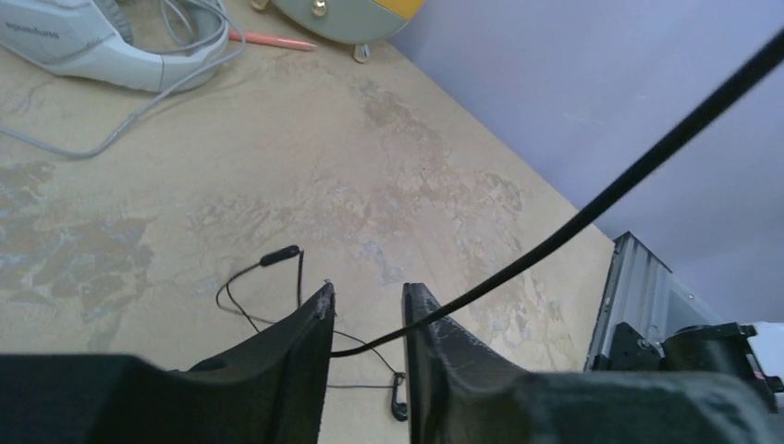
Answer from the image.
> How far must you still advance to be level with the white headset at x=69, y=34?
25.0 centimeters
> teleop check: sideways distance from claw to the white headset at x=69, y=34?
26.0 centimeters to the left
